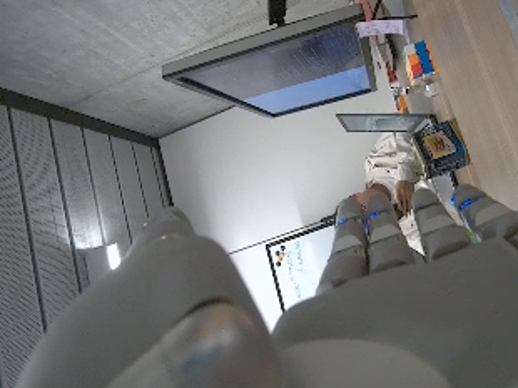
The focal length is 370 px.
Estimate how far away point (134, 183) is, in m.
2.243
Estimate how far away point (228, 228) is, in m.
2.455
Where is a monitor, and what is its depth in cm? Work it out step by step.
Pixel: (279, 67)
Edges: (202, 93), (367, 46)
Span in the image = sqrt((367 - 202)^2 + (93 - 46)^2) = 172 px
Real span: about 35.3 cm
Depth = focal length * real span / span in the image = 370 * 35.3 / 172 = 75.9 cm
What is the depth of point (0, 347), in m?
1.280
